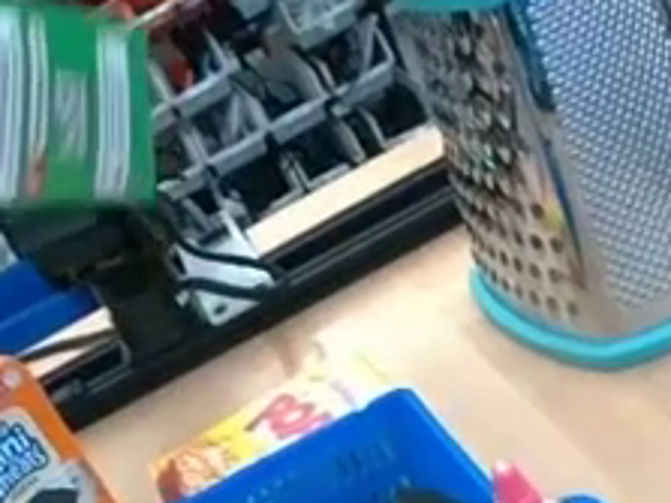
Checking: how far is pixel [293, 79] from my camera right now, in m? Leave out the unit.
Answer: 2.28
Depth to pixel [254, 462], please. Measure in m. Leave out the unit.
Answer: 0.42
From where the camera is, is pixel [522, 405] the more distant one compared to pixel [25, 320]? Return a boolean.
Answer: False
From the camera, how far is pixel [176, 61], in m? Leave out the unit.
Answer: 2.20
what depth is pixel [323, 158] at
Measure in m. Leave out the unit.
Answer: 2.34
